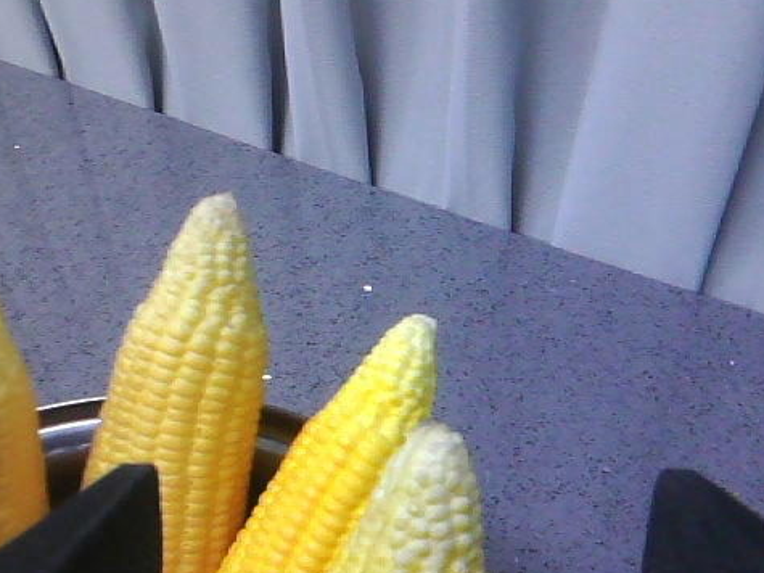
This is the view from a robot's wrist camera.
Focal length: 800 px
* **the corn at (180, 411) left-right relation to gripper:** Left
